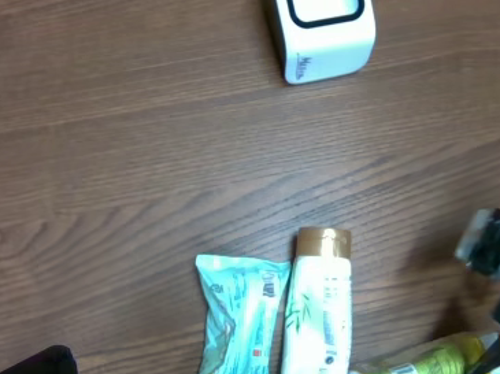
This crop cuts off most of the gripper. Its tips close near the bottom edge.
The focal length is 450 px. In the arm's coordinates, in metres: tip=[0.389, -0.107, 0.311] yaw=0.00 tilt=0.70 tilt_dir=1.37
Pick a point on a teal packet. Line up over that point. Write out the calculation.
Teal packet: pixel (241, 281)
Where the gripper would land: (245, 330)
Gap right in the picture ~ -0.005 m
Gap up in the picture ~ 0.040 m
Picture right, in the arm's axes = (cos(yaw), sin(yaw)) = (cos(0.00), sin(0.00)) = (1.000, 0.000)
Picture up, in the arm's axes = (-sin(yaw), cos(yaw)) = (0.000, 1.000)
Move = gap right * picture right + gap up * picture up = -0.005 * (1.000, 0.000) + 0.040 * (0.000, 1.000) = (-0.005, 0.040) m
Goal = tip + move = (0.389, -0.107) + (-0.005, 0.040) = (0.384, -0.067) m
Distance to move = sqrt((-0.005)**2 + 0.040**2) = 0.040 m
Lined up before moving (within 0.02 m)? 0.040 >= 0.02, so no
